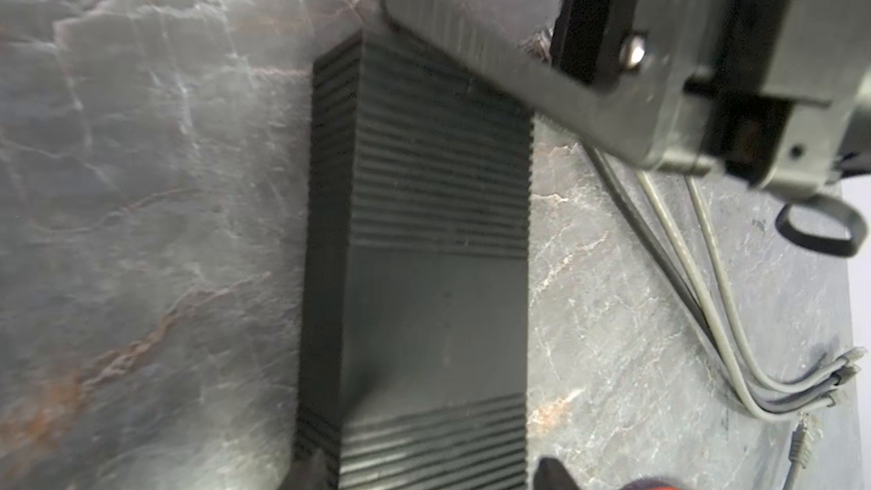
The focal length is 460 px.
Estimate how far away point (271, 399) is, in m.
0.122
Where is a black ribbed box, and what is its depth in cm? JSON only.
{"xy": [418, 227], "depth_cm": 12.1}
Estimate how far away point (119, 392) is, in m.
0.103
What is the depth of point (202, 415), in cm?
11.2
